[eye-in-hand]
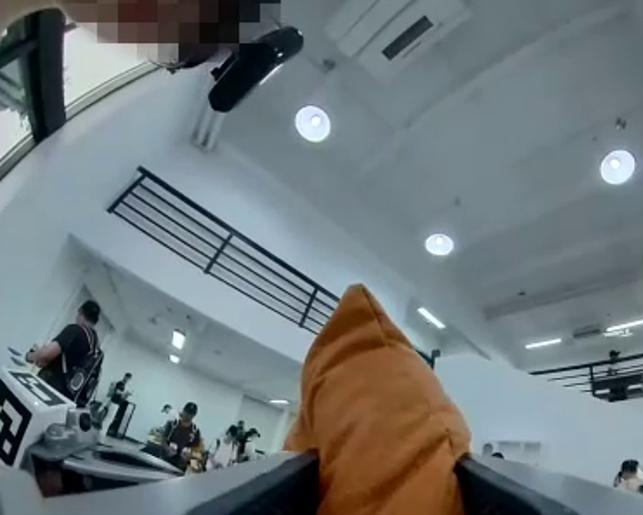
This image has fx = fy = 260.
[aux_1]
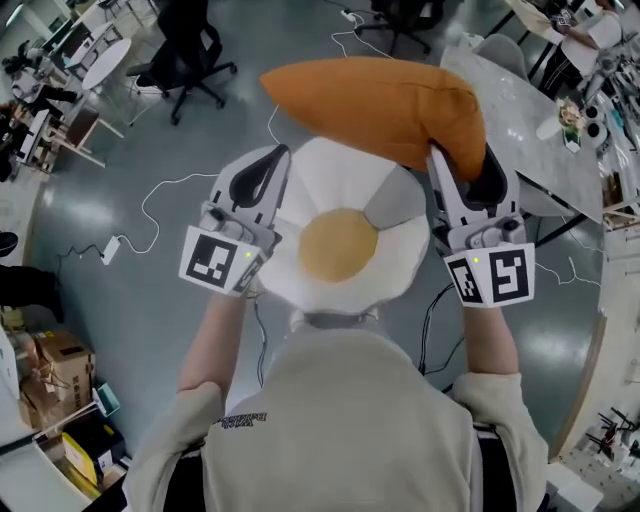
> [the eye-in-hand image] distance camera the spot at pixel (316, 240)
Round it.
Roughly 5.2 meters
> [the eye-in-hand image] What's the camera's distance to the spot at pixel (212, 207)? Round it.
Roughly 4.4 meters
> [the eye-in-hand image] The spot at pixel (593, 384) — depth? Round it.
Roughly 2.9 meters
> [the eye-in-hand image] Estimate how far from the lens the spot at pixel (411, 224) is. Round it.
Roughly 5.7 meters
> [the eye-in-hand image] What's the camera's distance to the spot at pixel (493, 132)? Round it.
Roughly 3.7 meters
